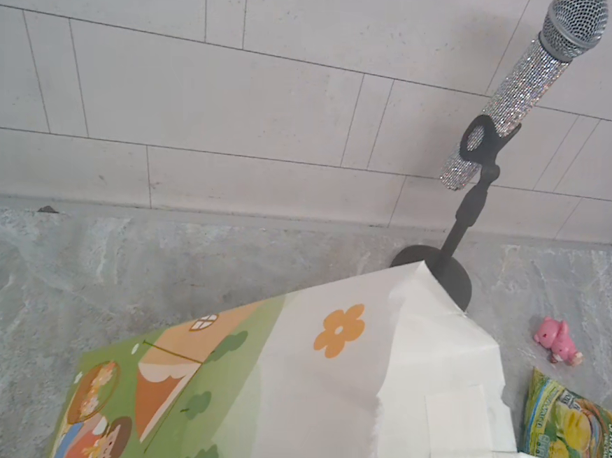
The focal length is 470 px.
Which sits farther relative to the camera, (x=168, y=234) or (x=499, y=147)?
(x=168, y=234)

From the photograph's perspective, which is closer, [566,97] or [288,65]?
[288,65]

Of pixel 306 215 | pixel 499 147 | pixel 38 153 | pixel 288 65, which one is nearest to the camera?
pixel 499 147

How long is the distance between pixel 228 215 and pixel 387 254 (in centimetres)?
21.6

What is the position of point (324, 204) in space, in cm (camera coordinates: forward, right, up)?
(66.7, 2.8, 2.7)

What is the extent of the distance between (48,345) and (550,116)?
637mm

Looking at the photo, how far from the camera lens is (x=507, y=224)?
73.6 centimetres

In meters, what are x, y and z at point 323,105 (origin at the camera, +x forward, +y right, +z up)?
(0.572, 0.024, 0.132)

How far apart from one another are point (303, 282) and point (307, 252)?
0.160 feet

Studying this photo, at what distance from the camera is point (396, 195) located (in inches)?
26.41

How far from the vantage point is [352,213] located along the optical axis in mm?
685

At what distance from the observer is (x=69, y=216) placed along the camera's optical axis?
0.58 meters

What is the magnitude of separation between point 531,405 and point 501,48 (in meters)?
0.39

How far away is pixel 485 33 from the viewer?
21.00 inches

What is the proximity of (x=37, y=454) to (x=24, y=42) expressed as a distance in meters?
0.36

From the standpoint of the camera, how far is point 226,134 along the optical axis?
1.923 ft

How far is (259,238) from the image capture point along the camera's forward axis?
61.4 centimetres

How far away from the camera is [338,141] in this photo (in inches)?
23.91

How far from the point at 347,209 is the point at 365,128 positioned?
0.12 metres

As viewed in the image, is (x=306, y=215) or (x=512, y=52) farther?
(x=306, y=215)

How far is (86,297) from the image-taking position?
1.675 feet

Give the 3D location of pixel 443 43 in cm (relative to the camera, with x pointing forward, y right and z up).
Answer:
(53.7, 15.7, 19.1)

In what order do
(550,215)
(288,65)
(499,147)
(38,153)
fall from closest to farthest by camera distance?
1. (499,147)
2. (288,65)
3. (38,153)
4. (550,215)
